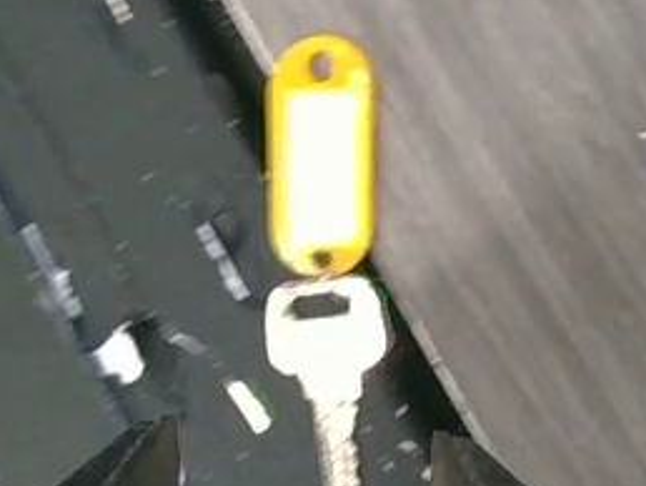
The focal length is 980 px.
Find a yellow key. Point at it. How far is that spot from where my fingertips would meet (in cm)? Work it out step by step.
Where the fingertips would meet: at (298, 458), depth ≈ 14.9 cm
Yellow key: at (321, 88), depth ≈ 19.7 cm
Forward = object depth − fingertip depth = 19.7 − 14.9 = 4.8 cm
Right of the fingertips ≈ 0.4 cm
Down from the fingertips ≈ -6.8 cm
Straight-line distance = √(forward² + right² + down²) = √(4.8² + 0.4² + (-6.8)²) = 8.3 cm
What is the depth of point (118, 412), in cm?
22.9
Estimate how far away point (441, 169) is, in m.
0.194
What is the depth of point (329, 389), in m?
0.210
